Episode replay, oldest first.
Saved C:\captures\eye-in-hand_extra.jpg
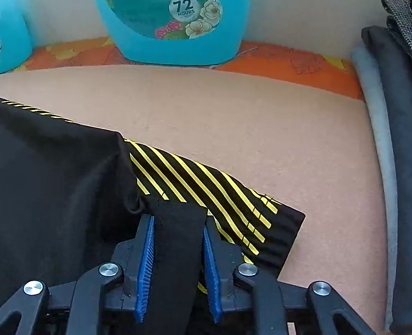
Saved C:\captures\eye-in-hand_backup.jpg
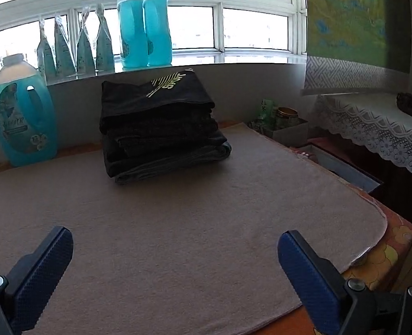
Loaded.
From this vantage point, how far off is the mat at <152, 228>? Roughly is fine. 34 centimetres
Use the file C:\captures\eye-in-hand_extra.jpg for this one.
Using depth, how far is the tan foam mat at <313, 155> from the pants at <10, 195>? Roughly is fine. 21 centimetres
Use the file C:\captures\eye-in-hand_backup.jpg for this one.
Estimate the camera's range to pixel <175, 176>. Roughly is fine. 47 centimetres
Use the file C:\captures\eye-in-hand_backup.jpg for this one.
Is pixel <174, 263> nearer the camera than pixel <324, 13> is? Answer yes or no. yes
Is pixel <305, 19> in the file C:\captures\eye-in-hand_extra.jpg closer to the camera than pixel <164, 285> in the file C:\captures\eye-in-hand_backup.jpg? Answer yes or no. yes
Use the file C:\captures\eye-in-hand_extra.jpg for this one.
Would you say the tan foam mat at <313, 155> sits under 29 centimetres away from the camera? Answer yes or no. yes
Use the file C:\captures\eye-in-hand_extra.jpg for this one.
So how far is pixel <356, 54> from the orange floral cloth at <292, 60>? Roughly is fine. 8 centimetres
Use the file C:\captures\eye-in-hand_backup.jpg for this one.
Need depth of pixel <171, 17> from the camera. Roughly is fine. 134 centimetres
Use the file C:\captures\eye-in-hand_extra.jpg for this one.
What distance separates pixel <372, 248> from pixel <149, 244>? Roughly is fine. 12 centimetres
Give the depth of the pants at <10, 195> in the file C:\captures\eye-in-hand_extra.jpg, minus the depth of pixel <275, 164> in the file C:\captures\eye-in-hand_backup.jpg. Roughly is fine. -40 centimetres
